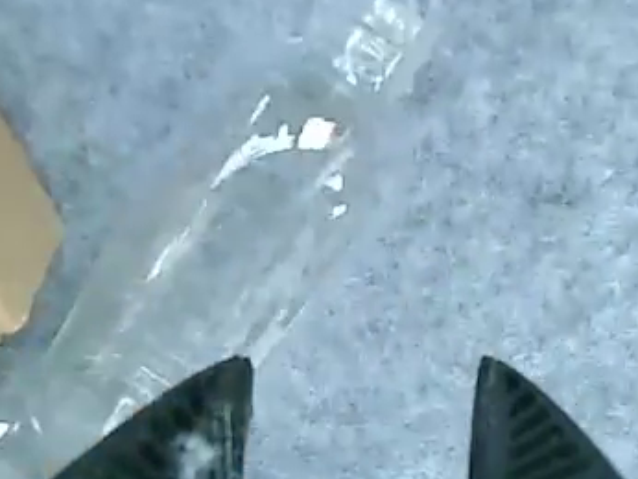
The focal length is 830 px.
Q: From where this photo was taken, how far away is the spot at pixel x=465, y=198 in cm? Return JSON.
A: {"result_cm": 17.5}
Q: Distance between the spot at pixel x=605, y=262 and the spot at pixel x=56, y=295 please
I need it in cm. Return JSON.
A: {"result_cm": 12.2}
Q: What distance separates the spot at pixel x=520, y=260 from the spot at pixel x=587, y=133 in cm? Return JSON.
A: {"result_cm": 3.2}
Q: I need to know which is nearer the camera, the spot at pixel x=56, y=295 or the spot at pixel x=249, y=26. Return JSON.
A: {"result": "spot at pixel x=249, y=26"}
Q: how far between the spot at pixel x=80, y=133 and the spot at pixel x=465, y=198
I need it in cm. Return JSON.
A: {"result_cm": 8.0}
Q: depth of the spot at pixel x=605, y=262
I need it in cm. Return JSON.
A: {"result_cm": 18.2}
